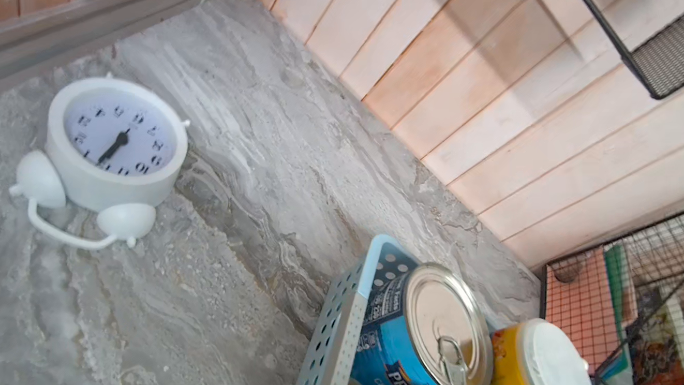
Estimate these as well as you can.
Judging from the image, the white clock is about 116 millimeters long.
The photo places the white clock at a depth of 239 millimeters.
